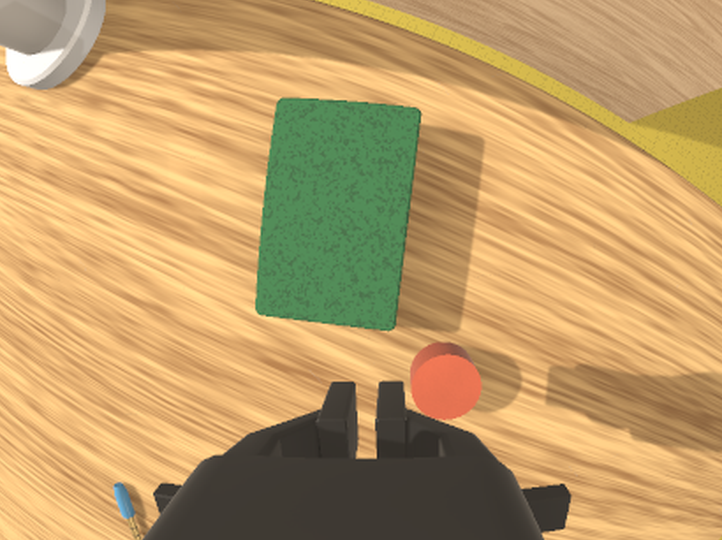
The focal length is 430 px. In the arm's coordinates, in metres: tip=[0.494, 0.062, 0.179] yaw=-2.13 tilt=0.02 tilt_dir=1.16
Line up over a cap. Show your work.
Cap: pixel (444, 380)
Going straight down, the gripper lands at: (380, 341)
Offset right in the image ~ 0.033 m
Offset up in the image ~ -0.015 m
Image right, in the arm's axes = (cos(yaw), sin(yaw)) = (cos(-2.13), sin(-2.13)) = (-0.531, -0.848)
Image up, in the arm's axes = (-sin(yaw), cos(yaw)) = (0.848, -0.531)
Move = offset right * image right + offset up * image up = 0.033 * (-0.531, -0.848) + (-0.015) * (0.848, -0.531) = (-0.030, -0.020) m
Target = tip + move = (0.494, 0.062) + (-0.030, -0.020) = (0.464, 0.042) m
Distance to move = sqrt((-0.030)**2 + (-0.020)**2) = 0.036 m
Lined up already (within 0.02 m)? 0.036 >= 0.02, so no
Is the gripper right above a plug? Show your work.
Plug: pixel (127, 509)
Going straight down, the gripper lands at: (380, 341)
Offset right in the image ~ -0.195 m
Offset up in the image ~ -0.130 m
Image right, in the arm's axes = (cos(yaw), sin(yaw)) = (cos(-2.13), sin(-2.13)) = (-0.531, -0.848)
Image up, in the arm's axes = (-sin(yaw), cos(yaw)) = (0.848, -0.531)
Move = offset right * image right + offset up * image up = -0.195 * (-0.531, -0.848) + (-0.130) * (0.848, -0.531) = (-0.007, 0.234) m
Target = tip + move = (0.494, 0.062) + (-0.007, 0.234) = (0.487, 0.296) m
Distance to move = sqrt((-0.007)**2 + 0.234**2) = 0.234 m
Lined up (within 0.02 m)? 0.234 >= 0.02, so no
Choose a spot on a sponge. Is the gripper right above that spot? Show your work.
Sponge: pixel (337, 211)
Going straight down, the gripper lands at: (380, 341)
Offset right in the image ~ -0.016 m
Offset up in the image ~ 0.069 m
Image right, in the arm's axes = (cos(yaw), sin(yaw)) = (cos(-2.13), sin(-2.13)) = (-0.531, -0.848)
Image up, in the arm's axes = (-sin(yaw), cos(yaw)) = (0.848, -0.531)
Move = offset right * image right + offset up * image up = -0.016 * (-0.531, -0.848) + 0.069 * (0.848, -0.531) = (0.067, -0.023) m
Target = tip + move = (0.494, 0.062) + (0.067, -0.023) = (0.561, 0.039) m
Distance to move = sqrt(0.067**2 + (-0.023)**2) = 0.071 m
Lined up (within 0.02 m)? 0.071 >= 0.02, so no
